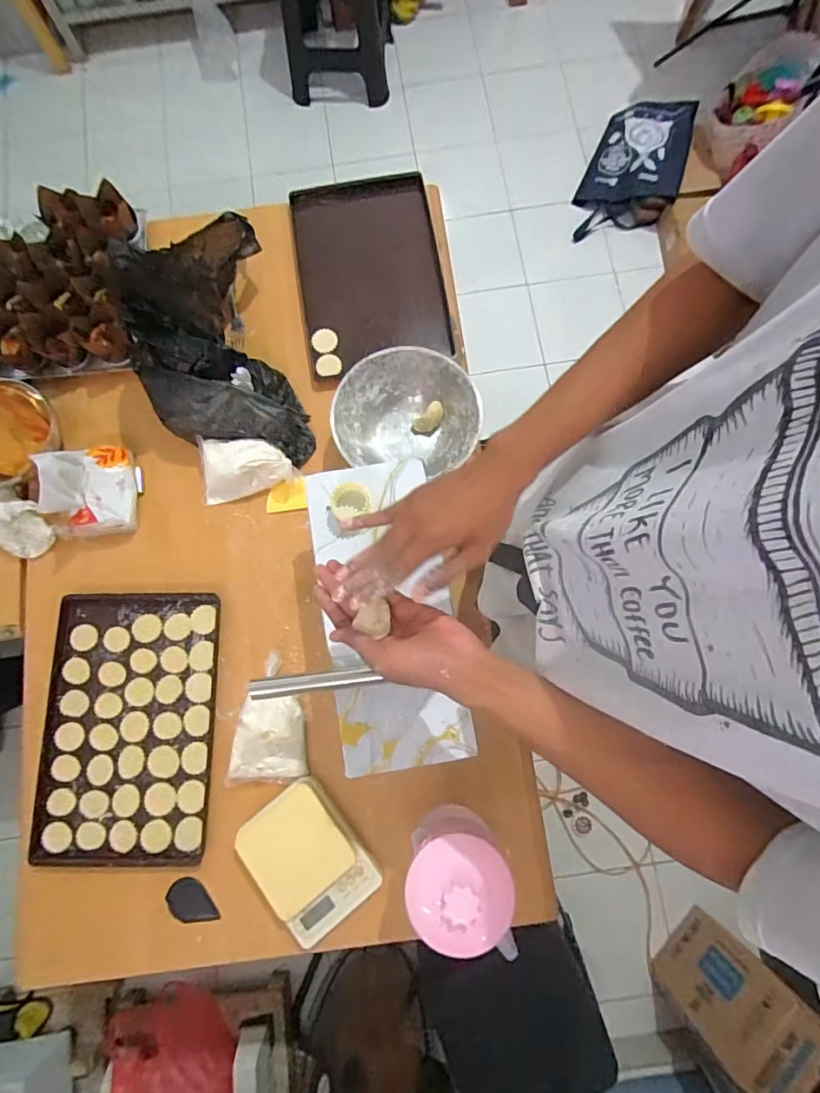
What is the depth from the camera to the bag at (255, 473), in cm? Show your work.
Edge pixels: (202, 471), (298, 471)
Actual span across the view ~ 14.9 cm
Span in the image = 298 - 202 = 96 px
Focal length ~ 490 px
Distance from the camera = focal length * actual span / span in the image = 490 * 14.9 / 96 = 76.1 cm
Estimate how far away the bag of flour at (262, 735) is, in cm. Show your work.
Edge pixels: (267, 699), (268, 782)
Actual span across the view ~ 11.8 cm
Span in the image = sqrt((268 - 267)**2 + (782 - 699)**2) = 83 px
Distance from the camera = focal length * actual span / span in the image = 490 * 11.8 / 83 = 69.7 cm
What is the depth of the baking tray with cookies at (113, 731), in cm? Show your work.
Edge pixels: (136, 593), (115, 867)
Actual span across the view ~ 40.0 cm
Span in the image = sqrt((136 - 115)**2 + (867 - 593)**2) = 275 px
Distance from the camera = focal length * actual span / span in the image = 490 * 40.0 / 275 = 71.3 cm
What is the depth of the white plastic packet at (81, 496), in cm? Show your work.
Edge pixels: (37, 492), (142, 492)
Actual span across the view ~ 15.7 cm
Span in the image = 142 - 37 = 105 px
Distance from the camera = focal length * actual span / span in the image = 490 * 15.7 / 105 = 73.3 cm
